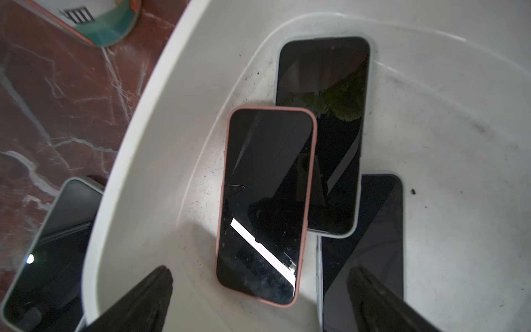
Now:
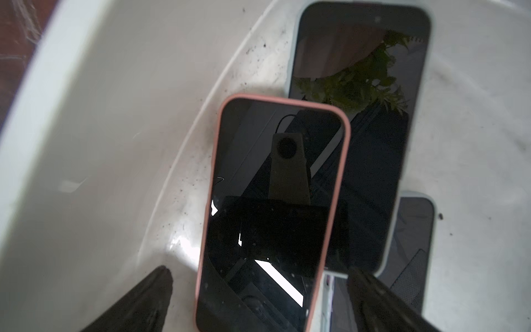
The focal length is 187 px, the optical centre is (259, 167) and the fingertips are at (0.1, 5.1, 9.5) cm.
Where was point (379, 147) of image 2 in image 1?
[341, 135]
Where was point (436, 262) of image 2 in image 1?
[414, 232]
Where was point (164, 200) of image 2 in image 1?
[193, 182]
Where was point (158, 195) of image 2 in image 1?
[189, 178]
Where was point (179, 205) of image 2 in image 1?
[203, 187]
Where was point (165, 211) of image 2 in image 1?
[194, 191]
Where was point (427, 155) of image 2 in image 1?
[394, 141]
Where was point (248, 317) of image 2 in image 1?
[254, 268]
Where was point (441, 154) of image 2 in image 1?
[407, 139]
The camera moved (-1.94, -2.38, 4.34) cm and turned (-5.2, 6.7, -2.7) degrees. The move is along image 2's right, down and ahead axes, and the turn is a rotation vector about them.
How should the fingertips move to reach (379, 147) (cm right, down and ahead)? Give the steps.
Same point in image 1: (341, 135)
Lens distortion: small
With the camera's turn undone = (341, 135) rotated by (5.2, -6.7, 2.7) degrees = (319, 122)
Disparity in x = 319 - 379 = -60 px
Pixels from centre = 319 - 259 = 60 px
Depth = (focal length · move right - pixels from centre · move ahead) / disparity = (187 · (-1.94) - 60 · 4.34) / (-60) = (-362.78 - 260.4) / (-60) = -623.18 / (-60) = 10.4 cm
Right of the camera = (x - centre x) · depth / focal length = (379 - 259) · 10.4 / 187 = 6.7 cm
Down from the camera = (y - centre y) · depth / focal length = (147 - 167) · 10.4 / 187 = -1.1 cm
Offset = (right, down, depth) - fingertips = (6.7, -1.1, 10.4) - (0.1, 5.1, 9.5) = (6.6, -6.2, 0.9) cm
Would the fingertips close on that exact spot? no
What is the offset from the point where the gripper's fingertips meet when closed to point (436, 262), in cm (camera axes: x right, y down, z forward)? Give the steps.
Same point in image 1: (414, 232)
Lens distortion: small
With the camera's turn undone = (414, 232) rotated by (5.2, -6.7, 2.7) degrees = (374, 215)
Disparity in x = 374 - 436 = -62 px
Pixels from centre = 374 - 259 = 115 px
Depth = (focal length · move right - pixels from centre · move ahead) / disparity = (187 · (-1.94) - 115 · 4.34) / (-62) = (-362.78 - 499.1) / (-62) = -861.88 / (-62) = 13.9 cm
Right of the camera ≈ 13.2 cm
Down from the camera ≈ 6.7 cm
Offset = (right, down, depth) - fingertips = (13.2, 6.7, 13.9) - (0.1, 5.1, 9.5) = (13.1, 1.6, 4.4) cm
Would the fingertips close on that exact spot? no
